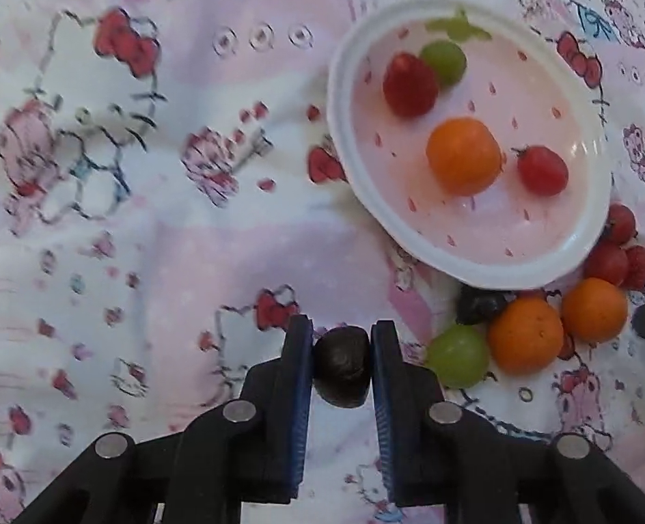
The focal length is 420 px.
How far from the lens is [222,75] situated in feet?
0.717

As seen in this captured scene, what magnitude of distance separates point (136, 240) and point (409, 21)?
0.689 feet

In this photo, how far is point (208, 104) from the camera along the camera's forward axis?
0.715ft

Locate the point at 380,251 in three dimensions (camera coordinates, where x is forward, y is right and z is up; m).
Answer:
(0.214, 0.030, 0.006)

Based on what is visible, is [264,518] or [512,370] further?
[512,370]

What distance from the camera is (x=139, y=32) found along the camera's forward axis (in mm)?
194

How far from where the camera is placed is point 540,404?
0.676ft

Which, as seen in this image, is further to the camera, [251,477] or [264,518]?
[264,518]

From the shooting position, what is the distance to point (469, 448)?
0.068 metres

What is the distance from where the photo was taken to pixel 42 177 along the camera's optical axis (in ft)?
0.621

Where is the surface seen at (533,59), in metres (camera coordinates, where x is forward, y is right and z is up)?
(0.252, 0.153, 0.145)

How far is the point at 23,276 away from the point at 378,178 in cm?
19.1

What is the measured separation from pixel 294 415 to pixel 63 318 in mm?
144

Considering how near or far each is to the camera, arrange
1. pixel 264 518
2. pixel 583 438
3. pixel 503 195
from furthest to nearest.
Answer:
1. pixel 503 195
2. pixel 264 518
3. pixel 583 438

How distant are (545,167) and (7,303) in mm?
307

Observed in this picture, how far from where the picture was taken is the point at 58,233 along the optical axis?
171 millimetres

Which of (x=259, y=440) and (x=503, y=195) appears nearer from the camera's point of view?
(x=259, y=440)

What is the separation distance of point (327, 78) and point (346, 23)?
0.142 ft

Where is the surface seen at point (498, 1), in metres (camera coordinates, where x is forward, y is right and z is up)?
(0.257, 0.135, 0.198)

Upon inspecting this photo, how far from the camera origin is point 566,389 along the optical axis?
212 mm

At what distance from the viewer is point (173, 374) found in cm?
18.3

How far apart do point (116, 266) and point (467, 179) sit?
7.11 inches

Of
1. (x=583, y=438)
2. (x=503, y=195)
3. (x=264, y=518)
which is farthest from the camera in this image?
(x=503, y=195)
